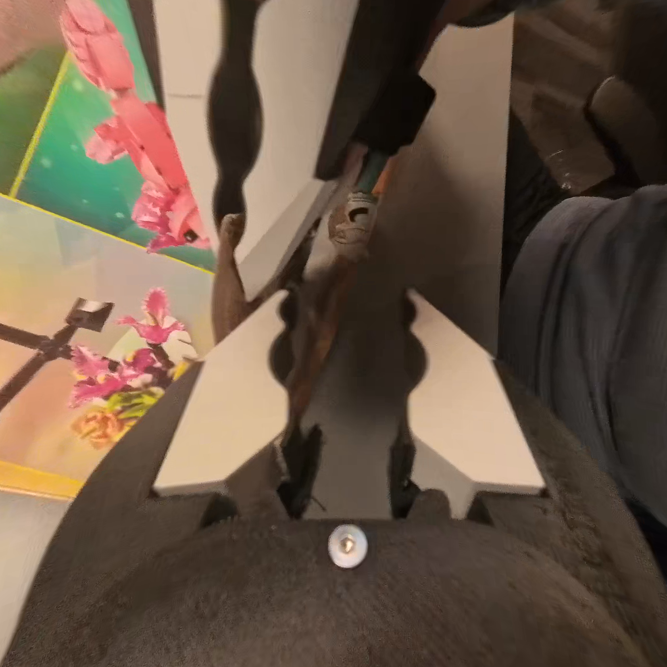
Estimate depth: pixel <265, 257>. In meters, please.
0.117
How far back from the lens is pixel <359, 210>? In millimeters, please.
152
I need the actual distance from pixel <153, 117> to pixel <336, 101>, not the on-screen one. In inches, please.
3.7
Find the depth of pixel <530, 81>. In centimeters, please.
109.5
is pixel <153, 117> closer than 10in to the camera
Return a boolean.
True
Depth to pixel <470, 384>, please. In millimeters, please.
84
